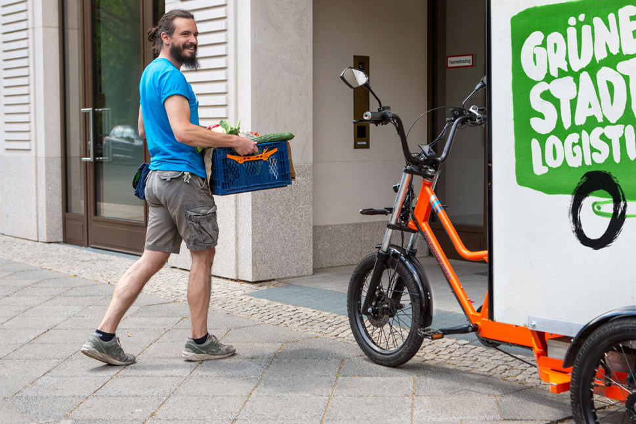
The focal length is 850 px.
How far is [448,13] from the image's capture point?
869 centimetres

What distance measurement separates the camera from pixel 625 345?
3.23 metres

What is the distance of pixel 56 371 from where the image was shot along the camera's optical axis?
4.91 meters

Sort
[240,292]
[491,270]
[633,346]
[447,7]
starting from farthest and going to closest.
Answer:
[447,7] > [240,292] > [491,270] > [633,346]

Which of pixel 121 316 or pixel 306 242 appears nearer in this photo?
pixel 121 316

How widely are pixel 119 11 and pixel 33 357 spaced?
17.0 ft

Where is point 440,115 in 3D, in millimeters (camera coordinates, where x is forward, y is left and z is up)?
(8908, -1289, 1022)

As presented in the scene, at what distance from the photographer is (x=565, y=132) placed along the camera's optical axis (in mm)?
3485

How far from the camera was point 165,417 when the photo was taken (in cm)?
408

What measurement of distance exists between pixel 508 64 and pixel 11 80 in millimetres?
8566

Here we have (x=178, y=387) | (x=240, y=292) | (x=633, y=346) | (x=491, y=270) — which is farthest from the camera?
(x=240, y=292)

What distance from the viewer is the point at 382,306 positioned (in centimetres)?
481

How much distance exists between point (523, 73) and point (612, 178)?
62cm

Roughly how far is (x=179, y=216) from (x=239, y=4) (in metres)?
3.13

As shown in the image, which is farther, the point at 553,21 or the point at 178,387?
the point at 178,387

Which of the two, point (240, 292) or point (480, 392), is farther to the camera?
point (240, 292)

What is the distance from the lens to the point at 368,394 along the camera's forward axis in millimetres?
4348

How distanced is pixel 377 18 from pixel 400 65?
53 centimetres

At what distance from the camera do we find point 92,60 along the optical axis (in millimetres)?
9736

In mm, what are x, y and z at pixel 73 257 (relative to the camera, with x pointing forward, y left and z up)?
(9183, 2622, -489)

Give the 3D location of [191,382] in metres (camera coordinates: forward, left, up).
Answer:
(4.65, 0.69, -0.93)

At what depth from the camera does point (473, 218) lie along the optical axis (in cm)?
853

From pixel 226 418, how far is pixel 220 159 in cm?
150
